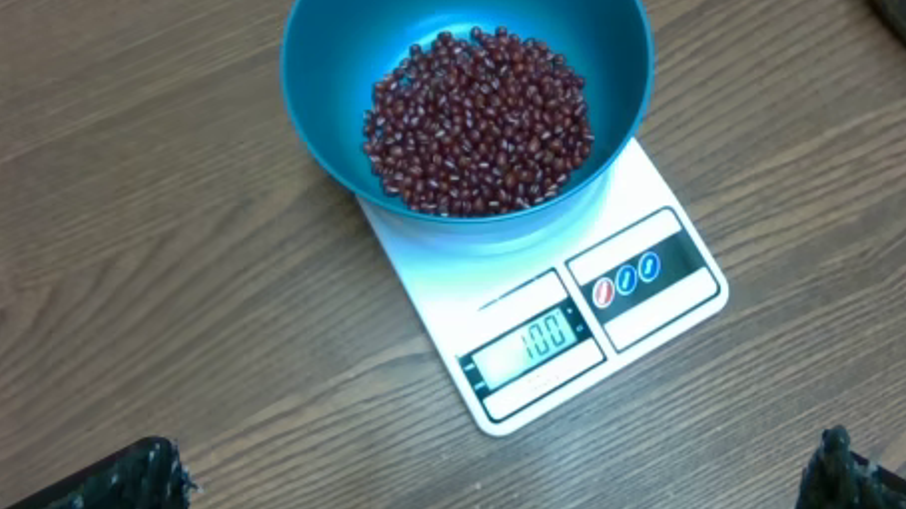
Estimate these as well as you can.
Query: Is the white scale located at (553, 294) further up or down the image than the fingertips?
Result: In the image, the white scale located at (553, 294) appears further up.
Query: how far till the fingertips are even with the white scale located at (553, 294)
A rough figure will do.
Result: Approx. 22 centimetres.
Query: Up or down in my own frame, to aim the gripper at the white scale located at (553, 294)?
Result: It's down.
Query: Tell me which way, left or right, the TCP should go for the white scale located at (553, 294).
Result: For the white scale located at (553, 294), it's right.
